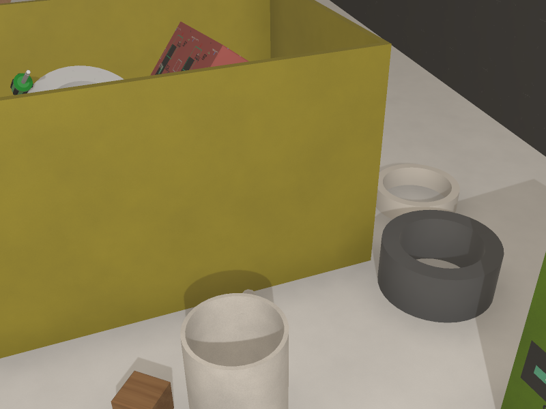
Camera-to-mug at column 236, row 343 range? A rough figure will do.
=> 44 cm.
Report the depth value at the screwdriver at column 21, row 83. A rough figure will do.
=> It's roughly 56 cm from the lens.
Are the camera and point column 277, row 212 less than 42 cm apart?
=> no
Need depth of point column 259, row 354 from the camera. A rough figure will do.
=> Estimated at 44 cm.
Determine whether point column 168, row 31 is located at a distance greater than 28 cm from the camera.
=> yes
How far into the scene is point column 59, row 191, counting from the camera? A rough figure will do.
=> Estimated at 45 cm.
